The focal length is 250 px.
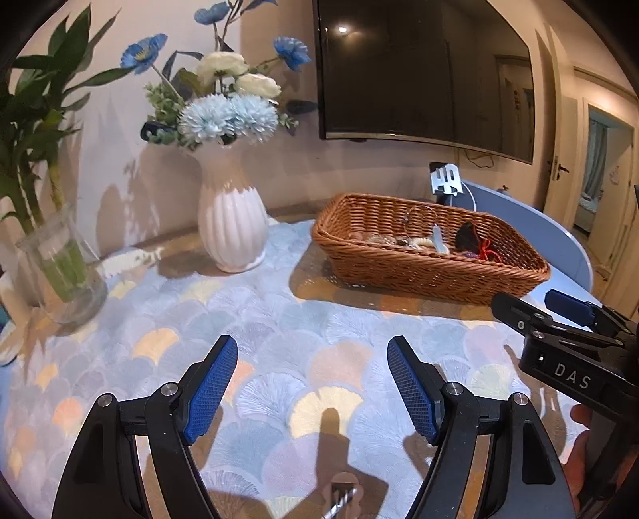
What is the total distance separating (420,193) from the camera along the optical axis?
582 millimetres

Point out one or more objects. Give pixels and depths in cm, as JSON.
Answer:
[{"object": "white ribbed vase", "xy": [232, 222], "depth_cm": 27.3}]

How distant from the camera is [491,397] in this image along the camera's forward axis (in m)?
0.149

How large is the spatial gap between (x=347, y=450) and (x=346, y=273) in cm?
18.2

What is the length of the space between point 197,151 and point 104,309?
10.16 inches

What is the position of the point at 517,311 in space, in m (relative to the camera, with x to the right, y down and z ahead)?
(0.128, 0.025, 0.115)

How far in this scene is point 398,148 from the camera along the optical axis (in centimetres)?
48.3

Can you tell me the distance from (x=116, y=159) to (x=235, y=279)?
284 mm

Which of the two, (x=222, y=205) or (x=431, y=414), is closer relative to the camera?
(x=431, y=414)

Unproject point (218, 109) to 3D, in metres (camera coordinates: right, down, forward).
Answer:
(-0.096, -0.163, 0.193)

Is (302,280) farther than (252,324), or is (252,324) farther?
(302,280)

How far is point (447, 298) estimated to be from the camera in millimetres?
255

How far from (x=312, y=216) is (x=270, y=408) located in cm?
33.5

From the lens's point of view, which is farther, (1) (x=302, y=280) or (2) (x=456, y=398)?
(1) (x=302, y=280)

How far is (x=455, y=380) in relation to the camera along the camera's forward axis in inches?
6.73

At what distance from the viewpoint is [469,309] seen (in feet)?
0.785

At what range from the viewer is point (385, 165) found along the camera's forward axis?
1.616ft

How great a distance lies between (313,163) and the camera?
0.426 meters
